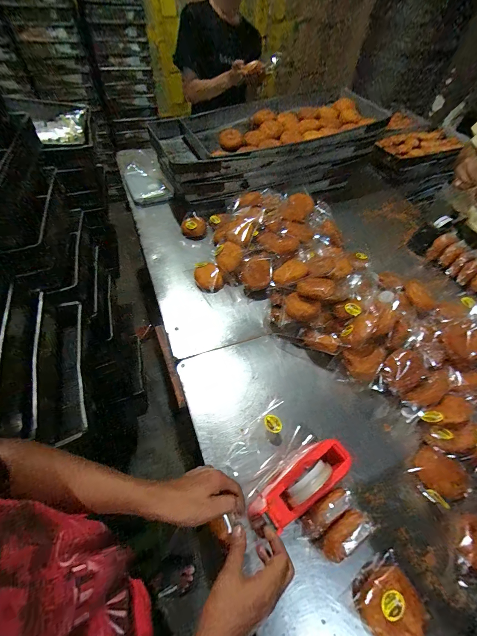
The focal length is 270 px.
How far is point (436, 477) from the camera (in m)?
0.547
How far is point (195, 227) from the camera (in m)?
0.972
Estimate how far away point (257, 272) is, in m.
0.817
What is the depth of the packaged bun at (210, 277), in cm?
84.5
